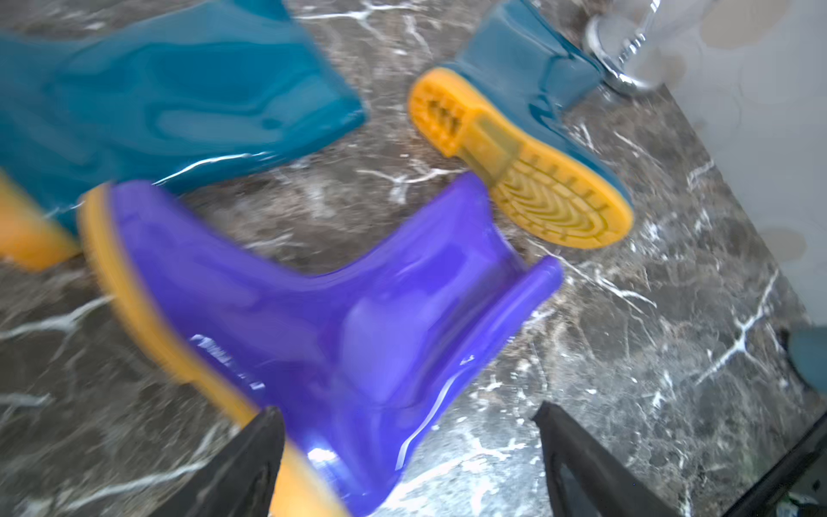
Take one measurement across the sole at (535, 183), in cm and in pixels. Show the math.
True size ≈ 24.3 cm
Edges: (410, 94), (616, 241)
Apparent size = √((616 - 410)² + (241 - 94)²) = 253 px
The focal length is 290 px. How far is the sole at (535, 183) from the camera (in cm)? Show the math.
Depth = focal length · true size / apparent size = 290 · 24.3 / 253 = 27.9 cm
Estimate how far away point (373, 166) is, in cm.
29.7
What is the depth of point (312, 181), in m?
0.276
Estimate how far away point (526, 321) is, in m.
0.289
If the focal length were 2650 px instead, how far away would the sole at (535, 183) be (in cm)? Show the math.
Depth = focal length · true size / apparent size = 2650 · 24.3 / 253 = 254.5 cm
